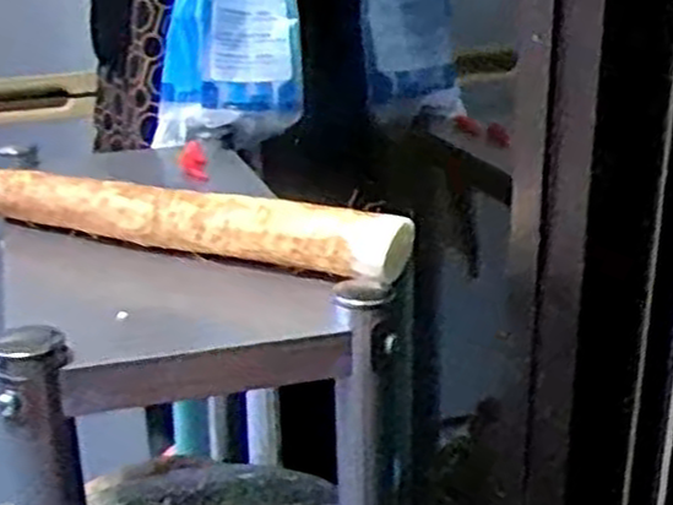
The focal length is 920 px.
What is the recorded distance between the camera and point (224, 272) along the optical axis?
548 mm

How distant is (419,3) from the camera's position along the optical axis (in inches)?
31.20

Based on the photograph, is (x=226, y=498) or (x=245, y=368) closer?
(x=245, y=368)

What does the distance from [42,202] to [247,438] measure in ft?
1.247

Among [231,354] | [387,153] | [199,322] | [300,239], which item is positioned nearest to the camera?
[231,354]

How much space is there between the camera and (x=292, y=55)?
762mm

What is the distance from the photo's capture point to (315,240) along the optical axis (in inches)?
19.76

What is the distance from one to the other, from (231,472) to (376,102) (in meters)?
0.342

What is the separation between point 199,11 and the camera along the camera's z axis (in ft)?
2.458

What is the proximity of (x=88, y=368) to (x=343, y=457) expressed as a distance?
0.496 ft

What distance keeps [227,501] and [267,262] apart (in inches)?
7.62

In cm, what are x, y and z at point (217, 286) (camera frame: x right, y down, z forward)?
(-7.2, 2.0, 55.7)

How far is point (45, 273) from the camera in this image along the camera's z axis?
607 mm

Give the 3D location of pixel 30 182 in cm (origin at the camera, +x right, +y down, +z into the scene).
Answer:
(-19.7, -4.5, 59.3)

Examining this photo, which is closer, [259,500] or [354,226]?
[354,226]

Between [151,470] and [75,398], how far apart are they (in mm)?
278

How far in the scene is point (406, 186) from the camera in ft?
2.964

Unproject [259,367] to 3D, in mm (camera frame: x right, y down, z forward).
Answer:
(-38, 57, 456)

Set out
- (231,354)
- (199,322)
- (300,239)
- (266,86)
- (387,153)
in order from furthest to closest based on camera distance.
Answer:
1. (387,153)
2. (266,86)
3. (199,322)
4. (300,239)
5. (231,354)

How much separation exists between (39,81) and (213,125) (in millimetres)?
611

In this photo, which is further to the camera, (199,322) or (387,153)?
(387,153)

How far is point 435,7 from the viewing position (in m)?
0.800

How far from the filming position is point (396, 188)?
90.4cm
